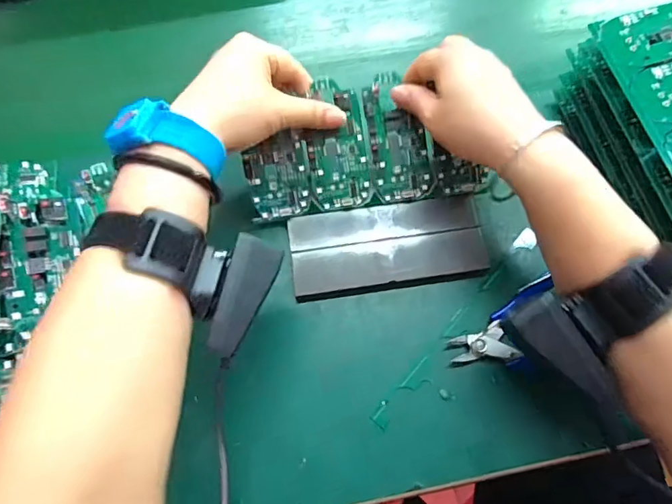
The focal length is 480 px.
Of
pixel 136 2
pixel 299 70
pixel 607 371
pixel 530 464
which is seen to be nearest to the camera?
pixel 607 371

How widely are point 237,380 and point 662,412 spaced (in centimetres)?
26.4

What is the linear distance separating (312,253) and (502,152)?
15.6 centimetres

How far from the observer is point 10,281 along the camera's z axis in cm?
31.7

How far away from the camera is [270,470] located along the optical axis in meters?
0.330

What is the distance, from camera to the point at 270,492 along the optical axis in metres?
0.326

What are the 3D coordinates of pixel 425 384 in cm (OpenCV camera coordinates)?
(6.4, 9.5, 34.4)

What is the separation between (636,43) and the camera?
0.326m

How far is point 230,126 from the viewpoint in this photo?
0.304 metres

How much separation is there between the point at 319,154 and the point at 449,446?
0.763 feet

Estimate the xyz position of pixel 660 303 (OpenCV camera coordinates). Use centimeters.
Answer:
(17.7, 2.8, 25.2)

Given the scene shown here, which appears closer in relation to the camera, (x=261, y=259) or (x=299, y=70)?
(x=261, y=259)

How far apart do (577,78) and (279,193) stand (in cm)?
25.7

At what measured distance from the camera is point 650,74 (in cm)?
31.8

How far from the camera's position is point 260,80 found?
31.7 cm

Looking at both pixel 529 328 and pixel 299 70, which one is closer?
pixel 529 328

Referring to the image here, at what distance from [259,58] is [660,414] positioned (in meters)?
0.323

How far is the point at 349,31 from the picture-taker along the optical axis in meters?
0.471

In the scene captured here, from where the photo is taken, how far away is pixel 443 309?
362 millimetres

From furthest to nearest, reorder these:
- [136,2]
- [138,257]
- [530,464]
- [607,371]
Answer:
[136,2], [530,464], [607,371], [138,257]

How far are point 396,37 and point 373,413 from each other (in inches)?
13.62

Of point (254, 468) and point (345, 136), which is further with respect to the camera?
point (345, 136)

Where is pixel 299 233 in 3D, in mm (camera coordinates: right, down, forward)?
(-28, -14, 376)
